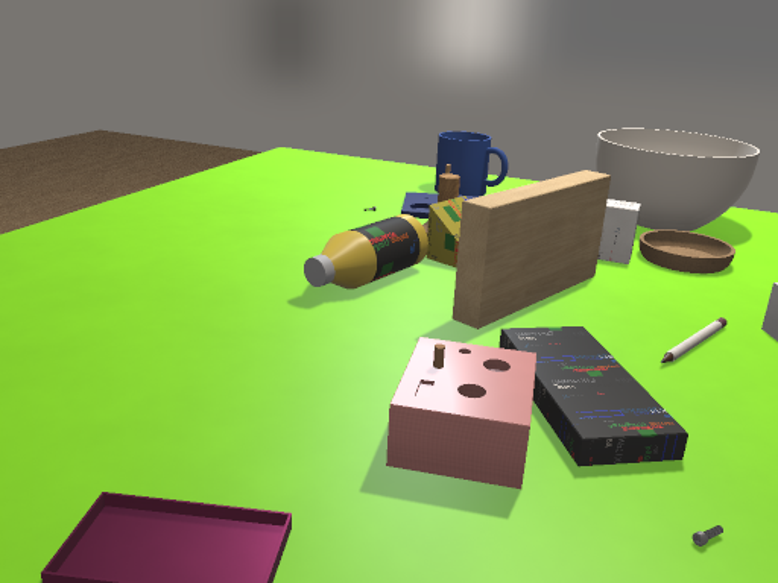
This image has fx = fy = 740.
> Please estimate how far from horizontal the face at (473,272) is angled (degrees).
90 deg.
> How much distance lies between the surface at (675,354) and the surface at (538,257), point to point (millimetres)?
161mm.
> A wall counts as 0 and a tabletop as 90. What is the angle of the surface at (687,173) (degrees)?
5 deg.
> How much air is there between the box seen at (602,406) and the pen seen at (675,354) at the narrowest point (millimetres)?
54mm.
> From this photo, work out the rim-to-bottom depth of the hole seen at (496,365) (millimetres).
8mm.
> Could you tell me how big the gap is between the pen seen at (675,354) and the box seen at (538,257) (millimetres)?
146mm.
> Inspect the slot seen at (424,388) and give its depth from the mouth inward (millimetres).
3mm.
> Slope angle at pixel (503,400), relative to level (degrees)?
0 deg.
